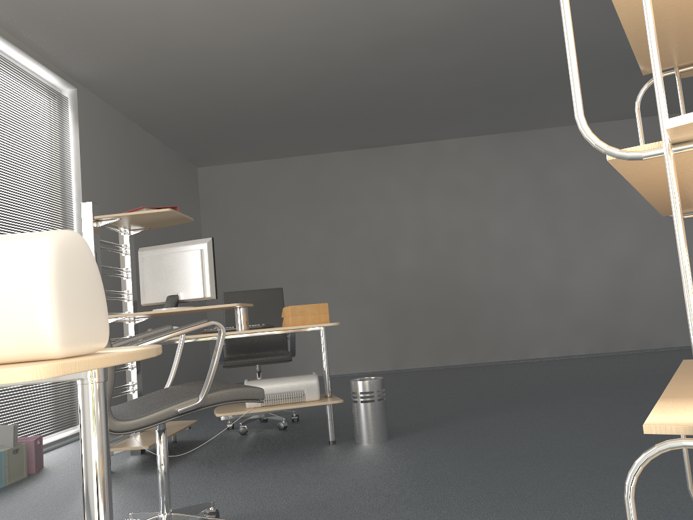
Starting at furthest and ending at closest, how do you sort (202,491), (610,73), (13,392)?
(610,73) → (13,392) → (202,491)

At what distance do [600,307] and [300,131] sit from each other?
4361 mm

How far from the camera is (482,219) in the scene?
7860mm

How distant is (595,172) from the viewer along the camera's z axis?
25.5ft

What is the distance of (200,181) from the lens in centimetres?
825

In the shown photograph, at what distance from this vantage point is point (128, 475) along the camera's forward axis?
10.8ft

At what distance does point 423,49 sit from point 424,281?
342 centimetres

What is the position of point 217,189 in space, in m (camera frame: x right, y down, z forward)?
(-1.77, -0.96, 8.23)

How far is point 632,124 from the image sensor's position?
307 inches

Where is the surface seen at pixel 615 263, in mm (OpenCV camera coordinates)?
(3432, 39, 7657)

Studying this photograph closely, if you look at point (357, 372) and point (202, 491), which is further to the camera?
point (357, 372)

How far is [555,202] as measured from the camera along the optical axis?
7.79 m

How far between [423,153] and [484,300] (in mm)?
2107

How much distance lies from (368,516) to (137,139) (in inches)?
205

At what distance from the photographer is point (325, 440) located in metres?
3.78

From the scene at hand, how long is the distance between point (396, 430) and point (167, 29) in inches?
130

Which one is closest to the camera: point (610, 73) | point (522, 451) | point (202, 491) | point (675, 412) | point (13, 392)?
point (675, 412)

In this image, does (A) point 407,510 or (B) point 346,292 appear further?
(B) point 346,292

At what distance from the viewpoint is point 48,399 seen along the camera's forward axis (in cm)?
447

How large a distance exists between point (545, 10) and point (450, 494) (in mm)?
3828

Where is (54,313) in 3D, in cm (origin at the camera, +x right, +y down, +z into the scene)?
(-33, 6, 68)

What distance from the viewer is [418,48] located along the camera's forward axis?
515 centimetres

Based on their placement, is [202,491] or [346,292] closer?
[202,491]
